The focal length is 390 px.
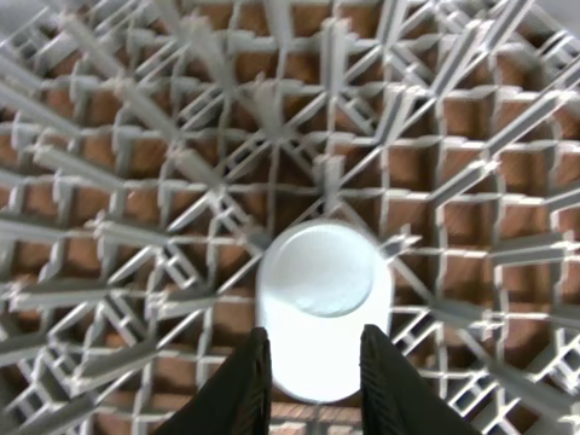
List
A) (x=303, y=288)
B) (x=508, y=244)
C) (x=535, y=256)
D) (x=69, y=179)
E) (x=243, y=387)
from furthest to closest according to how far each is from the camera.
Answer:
(x=69, y=179), (x=508, y=244), (x=535, y=256), (x=303, y=288), (x=243, y=387)

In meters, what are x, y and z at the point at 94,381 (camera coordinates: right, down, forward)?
(-0.095, 0.080, 0.193)

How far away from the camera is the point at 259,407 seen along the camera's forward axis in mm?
80

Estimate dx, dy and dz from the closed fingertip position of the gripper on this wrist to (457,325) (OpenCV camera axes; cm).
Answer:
(8.3, 2.2, 10.5)

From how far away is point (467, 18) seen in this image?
279 millimetres

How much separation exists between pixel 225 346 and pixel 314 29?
23.9cm

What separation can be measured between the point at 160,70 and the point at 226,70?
0.061m

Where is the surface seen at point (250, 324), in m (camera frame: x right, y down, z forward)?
(-0.027, 0.074, 0.272)

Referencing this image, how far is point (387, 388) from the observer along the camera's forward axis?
65 mm

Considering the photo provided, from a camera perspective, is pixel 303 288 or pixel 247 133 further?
pixel 247 133

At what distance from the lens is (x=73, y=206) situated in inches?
11.46

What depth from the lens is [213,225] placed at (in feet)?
0.890

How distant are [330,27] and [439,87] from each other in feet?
0.313

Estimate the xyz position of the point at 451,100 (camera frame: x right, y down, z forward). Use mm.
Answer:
(117, -85, 279)

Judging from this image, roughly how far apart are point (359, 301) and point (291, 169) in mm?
141

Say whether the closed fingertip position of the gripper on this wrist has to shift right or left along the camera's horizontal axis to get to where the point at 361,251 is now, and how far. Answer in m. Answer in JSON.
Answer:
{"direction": "right", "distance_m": 0.026}

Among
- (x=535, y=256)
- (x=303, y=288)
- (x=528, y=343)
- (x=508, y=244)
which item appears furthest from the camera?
(x=528, y=343)

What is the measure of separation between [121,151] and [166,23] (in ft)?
0.313

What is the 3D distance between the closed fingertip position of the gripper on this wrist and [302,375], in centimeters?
8.1

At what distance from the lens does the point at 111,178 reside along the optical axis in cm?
26.8

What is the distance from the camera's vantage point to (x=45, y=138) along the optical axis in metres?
0.297

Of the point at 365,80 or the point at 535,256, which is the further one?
the point at 365,80

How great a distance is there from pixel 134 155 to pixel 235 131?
0.079 meters

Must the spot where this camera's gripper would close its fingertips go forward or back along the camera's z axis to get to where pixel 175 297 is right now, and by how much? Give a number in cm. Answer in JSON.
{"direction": "forward", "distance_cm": 10.3}

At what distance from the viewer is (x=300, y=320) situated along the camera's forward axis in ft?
0.526

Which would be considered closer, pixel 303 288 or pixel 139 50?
pixel 303 288

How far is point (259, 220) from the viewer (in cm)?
27.8
